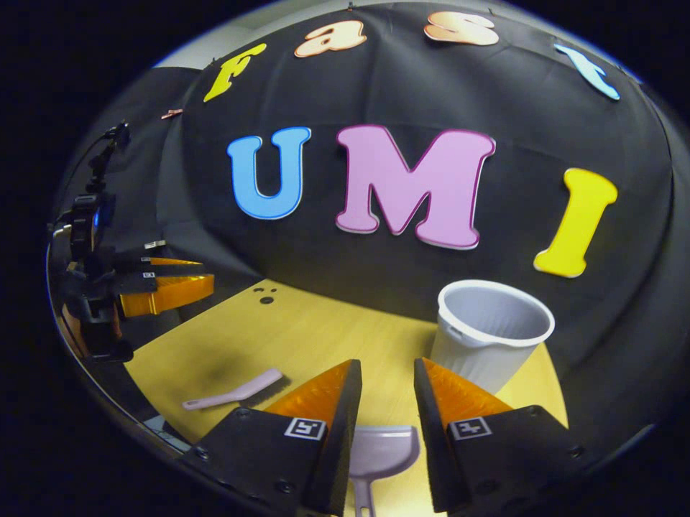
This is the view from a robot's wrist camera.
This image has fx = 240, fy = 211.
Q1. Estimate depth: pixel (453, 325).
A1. 339 millimeters

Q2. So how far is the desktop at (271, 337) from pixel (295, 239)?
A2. 368 millimeters

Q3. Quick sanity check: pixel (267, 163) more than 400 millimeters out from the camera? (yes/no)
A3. yes

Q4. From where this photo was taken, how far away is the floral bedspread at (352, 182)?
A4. not in this picture

